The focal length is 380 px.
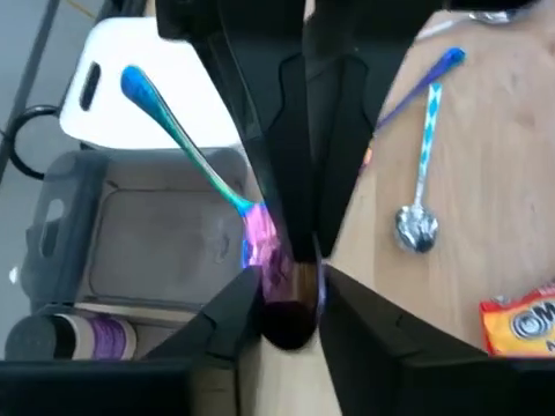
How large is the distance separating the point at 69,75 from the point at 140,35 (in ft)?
5.03

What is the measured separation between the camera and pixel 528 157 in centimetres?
35.4

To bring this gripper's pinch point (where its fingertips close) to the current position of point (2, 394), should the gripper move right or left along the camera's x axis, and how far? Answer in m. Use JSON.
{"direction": "left", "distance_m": 0.028}

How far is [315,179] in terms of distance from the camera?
0.10 m

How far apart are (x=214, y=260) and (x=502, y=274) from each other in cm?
25.6

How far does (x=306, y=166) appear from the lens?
3.78 inches

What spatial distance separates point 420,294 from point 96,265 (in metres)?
0.32

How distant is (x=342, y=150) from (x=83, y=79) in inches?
14.71

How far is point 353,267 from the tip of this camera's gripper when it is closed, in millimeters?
251

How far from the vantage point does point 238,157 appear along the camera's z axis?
319 mm

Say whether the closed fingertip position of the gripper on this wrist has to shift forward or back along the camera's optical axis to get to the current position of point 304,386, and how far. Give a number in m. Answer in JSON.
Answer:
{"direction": "forward", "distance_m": 0.215}

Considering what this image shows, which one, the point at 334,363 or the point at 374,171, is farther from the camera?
the point at 374,171

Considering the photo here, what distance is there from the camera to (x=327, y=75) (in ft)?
0.32

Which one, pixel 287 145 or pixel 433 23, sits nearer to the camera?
pixel 287 145

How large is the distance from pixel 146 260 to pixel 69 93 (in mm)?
189

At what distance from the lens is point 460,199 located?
0.35 m

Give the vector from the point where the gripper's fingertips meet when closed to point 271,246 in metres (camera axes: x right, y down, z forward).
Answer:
(-0.004, -0.009, 0.000)

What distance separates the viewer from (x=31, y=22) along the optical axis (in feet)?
5.84

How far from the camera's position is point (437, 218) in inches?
13.80

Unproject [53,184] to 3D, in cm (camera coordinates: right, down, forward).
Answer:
(-21.3, -2.3, 34.0)

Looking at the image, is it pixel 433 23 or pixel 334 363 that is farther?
pixel 433 23

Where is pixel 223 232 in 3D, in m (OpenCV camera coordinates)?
(-0.055, 0.025, 0.378)

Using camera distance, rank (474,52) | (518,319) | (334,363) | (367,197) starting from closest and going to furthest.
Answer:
(334,363), (518,319), (367,197), (474,52)

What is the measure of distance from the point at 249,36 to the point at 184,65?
1.086ft

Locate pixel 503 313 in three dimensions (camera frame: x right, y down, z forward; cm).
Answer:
(16.8, 7.9, 28.9)

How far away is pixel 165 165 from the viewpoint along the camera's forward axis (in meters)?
0.40

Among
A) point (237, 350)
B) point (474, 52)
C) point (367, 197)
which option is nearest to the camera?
point (237, 350)
